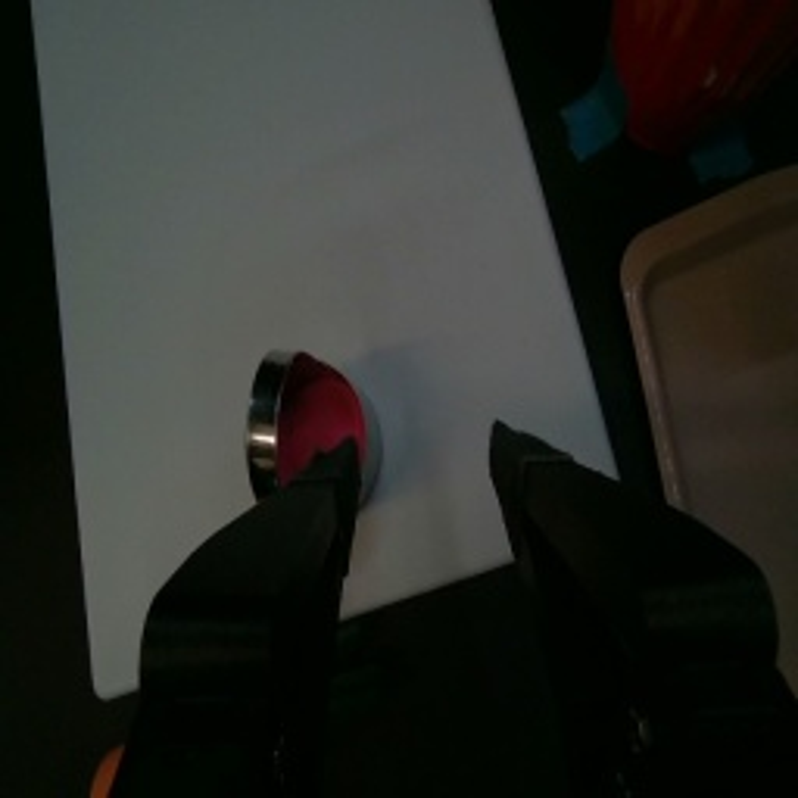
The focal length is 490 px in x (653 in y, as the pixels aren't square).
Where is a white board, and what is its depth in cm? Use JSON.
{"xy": [282, 222], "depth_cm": 25.7}
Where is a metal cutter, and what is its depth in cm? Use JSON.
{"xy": [307, 428], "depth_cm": 21.3}
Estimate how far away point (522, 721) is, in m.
0.21
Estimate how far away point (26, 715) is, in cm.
25.3
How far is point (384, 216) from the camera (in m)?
0.25
